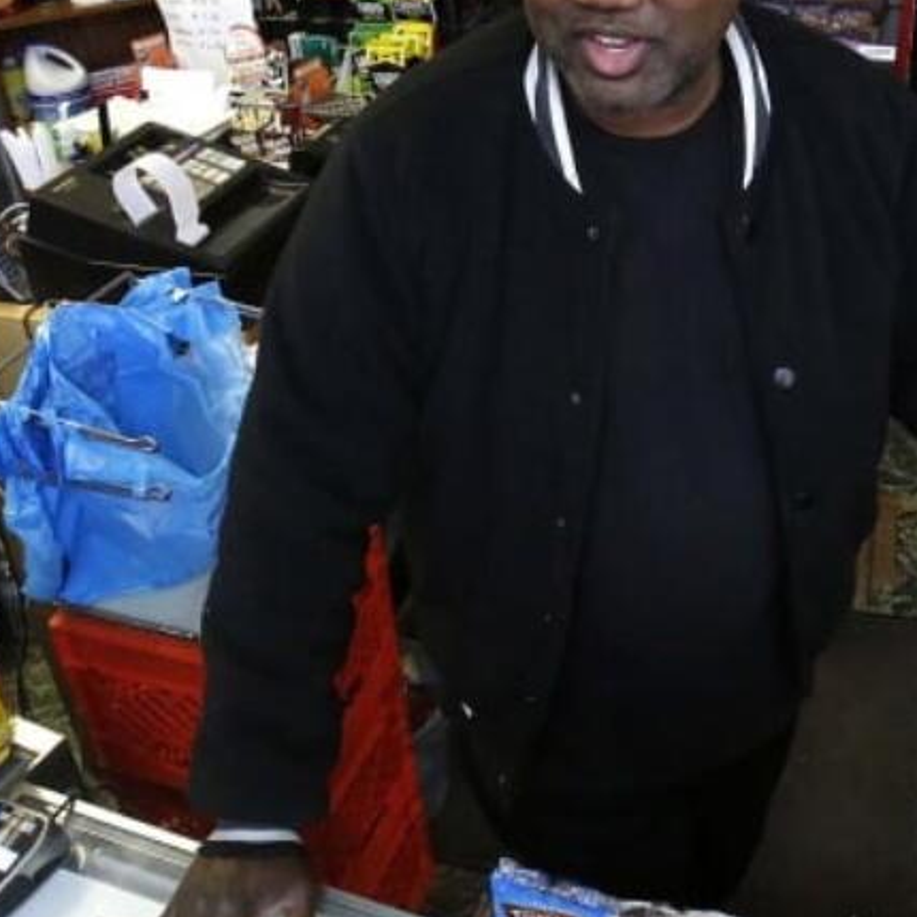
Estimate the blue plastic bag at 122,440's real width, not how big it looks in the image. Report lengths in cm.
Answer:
Roughly 24.7 centimeters.
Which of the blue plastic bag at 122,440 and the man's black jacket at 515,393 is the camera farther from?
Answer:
The farther one is the blue plastic bag.
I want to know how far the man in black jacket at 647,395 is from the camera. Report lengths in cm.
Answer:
The camera is 109.5 centimeters from the man in black jacket at 647,395.
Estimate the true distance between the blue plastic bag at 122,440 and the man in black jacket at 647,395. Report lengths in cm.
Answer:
Best guess: 67.6 centimeters.
